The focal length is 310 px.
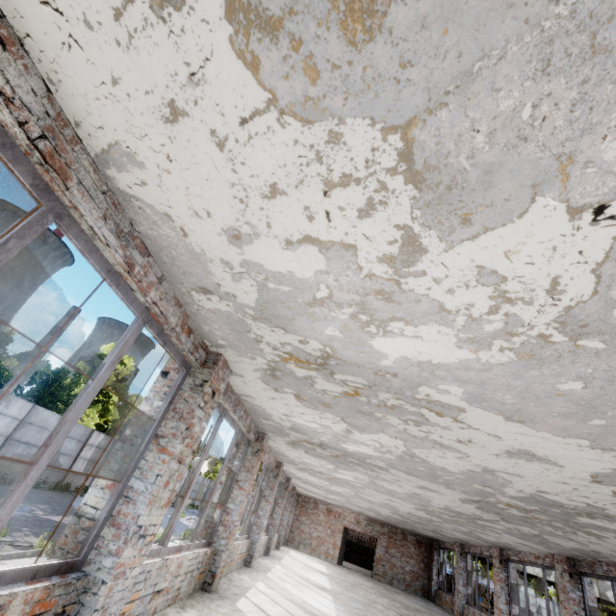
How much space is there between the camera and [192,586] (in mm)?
5762

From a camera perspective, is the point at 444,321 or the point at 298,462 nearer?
the point at 444,321

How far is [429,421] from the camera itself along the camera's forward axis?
160 inches

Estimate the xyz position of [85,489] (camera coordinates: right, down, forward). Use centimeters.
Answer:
(-1576, 1283, 2178)

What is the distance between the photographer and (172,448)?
359 centimetres

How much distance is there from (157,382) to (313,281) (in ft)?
9.39

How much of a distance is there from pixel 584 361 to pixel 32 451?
24993mm

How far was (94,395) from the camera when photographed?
267 centimetres

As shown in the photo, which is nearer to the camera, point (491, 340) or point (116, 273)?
point (491, 340)

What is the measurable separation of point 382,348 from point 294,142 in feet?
6.57

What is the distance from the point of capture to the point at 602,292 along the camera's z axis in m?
1.75

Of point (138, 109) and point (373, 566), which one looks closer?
point (138, 109)

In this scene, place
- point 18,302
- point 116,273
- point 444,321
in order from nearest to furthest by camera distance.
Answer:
1. point 444,321
2. point 116,273
3. point 18,302

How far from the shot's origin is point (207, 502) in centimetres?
595

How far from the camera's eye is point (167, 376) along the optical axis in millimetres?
4105

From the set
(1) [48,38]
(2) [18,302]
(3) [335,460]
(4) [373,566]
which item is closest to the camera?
(1) [48,38]

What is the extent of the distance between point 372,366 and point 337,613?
9.02m

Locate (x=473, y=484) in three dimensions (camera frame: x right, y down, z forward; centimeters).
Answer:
(324, 347, 605)

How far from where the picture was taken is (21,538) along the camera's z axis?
9398 millimetres

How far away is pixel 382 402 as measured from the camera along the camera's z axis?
13.2 feet

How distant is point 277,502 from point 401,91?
55.7 ft

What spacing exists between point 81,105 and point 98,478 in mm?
3634

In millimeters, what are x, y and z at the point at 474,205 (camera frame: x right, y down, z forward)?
(844, -521, 1565)
